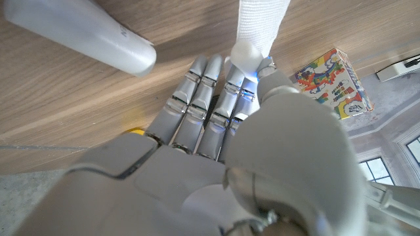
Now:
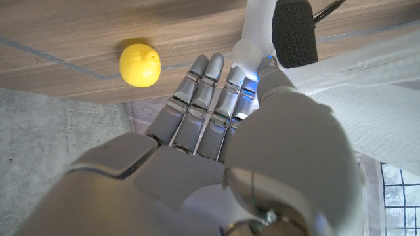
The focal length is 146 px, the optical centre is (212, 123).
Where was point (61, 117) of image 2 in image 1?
hidden
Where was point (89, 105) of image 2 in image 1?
hidden
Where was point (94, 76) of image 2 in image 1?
hidden
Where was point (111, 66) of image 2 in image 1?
hidden
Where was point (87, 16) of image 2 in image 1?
[106, 128]
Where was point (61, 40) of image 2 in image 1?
[90, 140]
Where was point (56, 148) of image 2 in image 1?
hidden
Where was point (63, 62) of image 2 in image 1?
[87, 148]
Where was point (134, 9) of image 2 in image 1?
[130, 121]
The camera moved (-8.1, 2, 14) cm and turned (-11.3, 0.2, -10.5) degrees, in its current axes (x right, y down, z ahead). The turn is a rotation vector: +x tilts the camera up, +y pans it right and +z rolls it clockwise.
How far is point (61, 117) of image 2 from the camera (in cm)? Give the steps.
Match in image 1: hidden, so can't triangulate
Depth ≈ 43.9 cm
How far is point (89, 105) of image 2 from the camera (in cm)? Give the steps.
Match in image 1: hidden, so can't triangulate
Depth ≈ 52.8 cm
